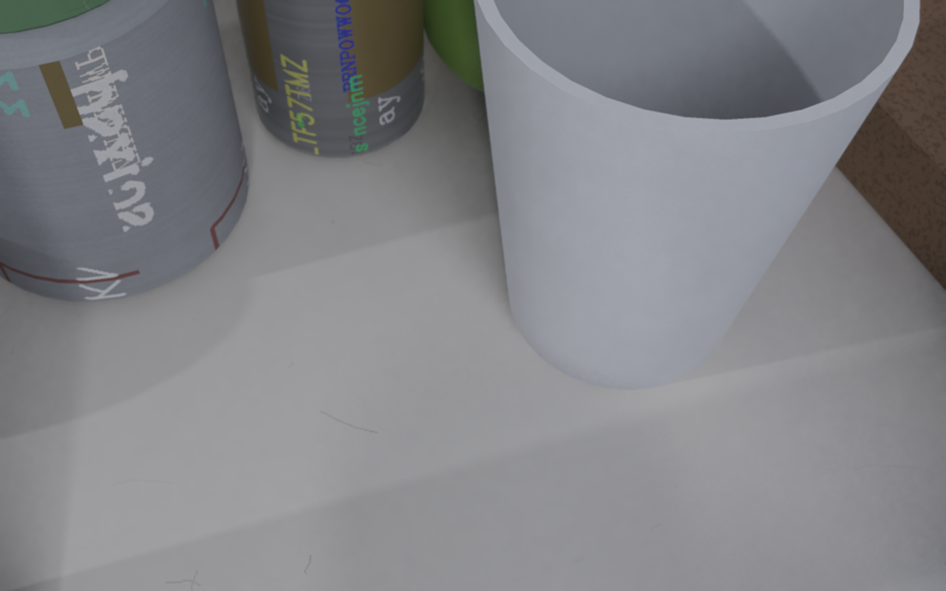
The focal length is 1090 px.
Depth estimate for the point at (230, 106), please. Use centimetres. Answer: 29.0
Could you work out the distance between the cup at (659, 192) and the point at (66, 188)? Use centimetres. Answer: 14.0
How far into the scene is the point at (124, 134), counting from the camera? Use centimetres. Answer: 25.1
More than 10 cm between the camera and the cup at (659, 192)? (yes/no) Answer: Yes.
Say the depth of the point at (96, 246). Use centimetres. Answer: 27.5
please estimate depth for the point at (561, 291)
Use centimetres. Answer: 25.5
